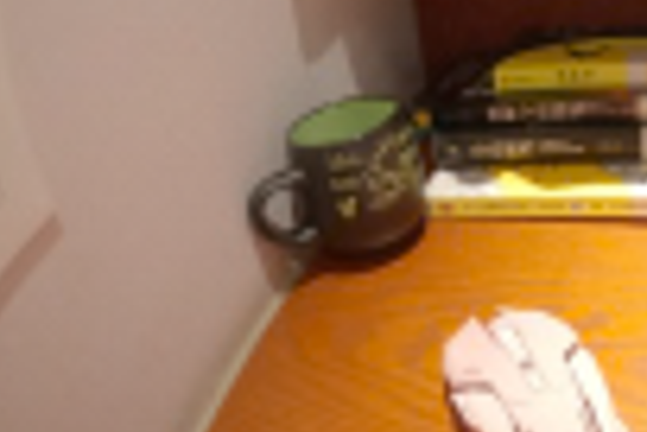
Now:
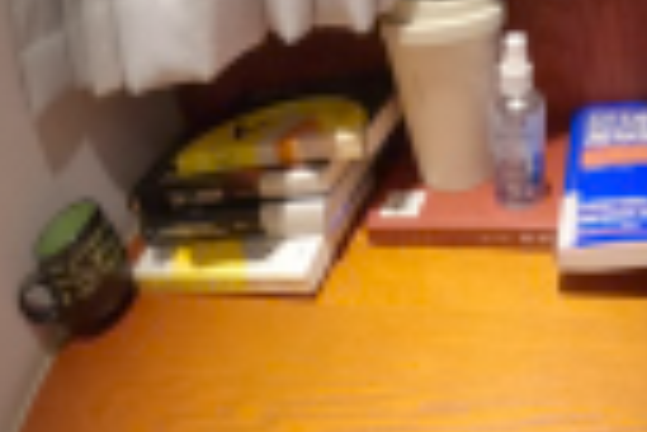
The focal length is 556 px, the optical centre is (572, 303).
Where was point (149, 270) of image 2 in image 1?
[453, 191]
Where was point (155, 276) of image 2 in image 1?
[469, 197]
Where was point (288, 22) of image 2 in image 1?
out of view
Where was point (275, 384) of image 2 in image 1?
out of view
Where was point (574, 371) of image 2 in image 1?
out of view
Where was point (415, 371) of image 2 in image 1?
out of view
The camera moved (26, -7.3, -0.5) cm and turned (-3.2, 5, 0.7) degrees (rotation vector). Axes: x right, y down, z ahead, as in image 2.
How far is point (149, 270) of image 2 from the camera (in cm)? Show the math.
Same point in image 1: (453, 191)
Lens distortion: too large to triangulate
Depth: about 39.3 cm
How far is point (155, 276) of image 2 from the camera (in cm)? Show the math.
Same point in image 1: (469, 197)
Lens distortion: too large to triangulate
Depth: about 39.0 cm
